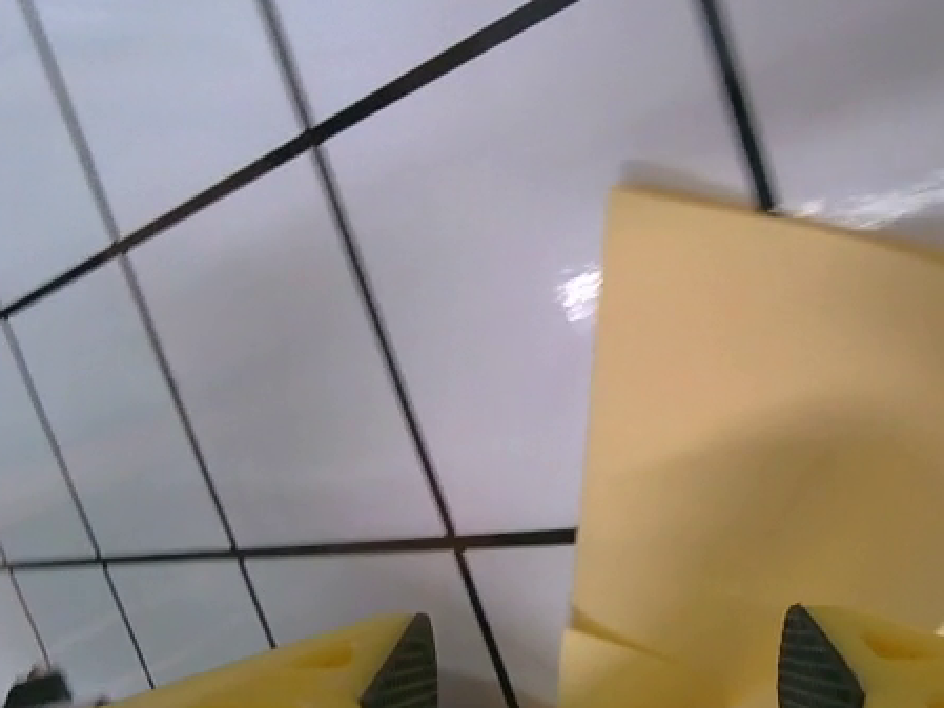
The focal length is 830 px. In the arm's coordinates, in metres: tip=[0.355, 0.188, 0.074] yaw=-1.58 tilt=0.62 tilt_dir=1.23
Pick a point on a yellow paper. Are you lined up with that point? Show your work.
Yellow paper: pixel (835, 421)
Where the gripper would land if lowered straight down: (807, 461)
Gap right in the picture ≈ 0.005 m
Gap up in the picture ≈ 0.008 m
Picture right, in the arm's axes = (cos(yaw), sin(yaw)) = (cos(-1.58), sin(-1.58)) = (-0.009, -1.000)
Picture up, in the arm's axes = (-sin(yaw), cos(yaw)) = (1.000, -0.009)
Move = gap right * picture right + gap up * picture up = 0.005 * (-0.009, -1.000) + 0.008 * (1.000, -0.009) = (0.008, -0.005) m
Goal = tip + move = (0.355, 0.188) + (0.008, -0.005) = (0.363, 0.183) m
Distance to move = sqrt(0.008^2 + (-0.005)^2) = 0.009 m
Lined up (within 0.02 m)? 0.009 < 0.02, so yes
